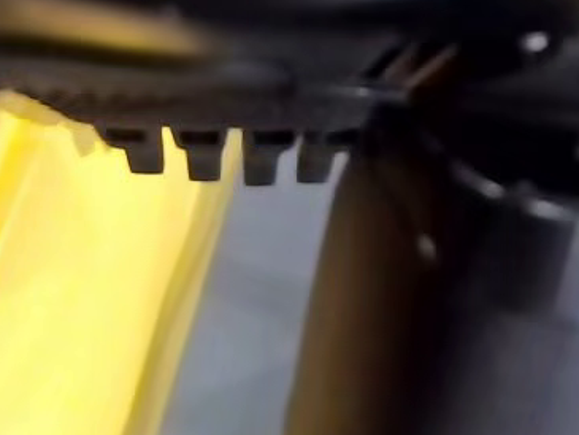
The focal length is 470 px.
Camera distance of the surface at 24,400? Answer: 19.6 cm
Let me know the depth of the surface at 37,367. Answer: 20.1 cm
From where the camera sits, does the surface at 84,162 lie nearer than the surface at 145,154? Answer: no
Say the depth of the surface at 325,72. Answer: 5.5 cm
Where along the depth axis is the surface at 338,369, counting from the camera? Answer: 6.5 cm
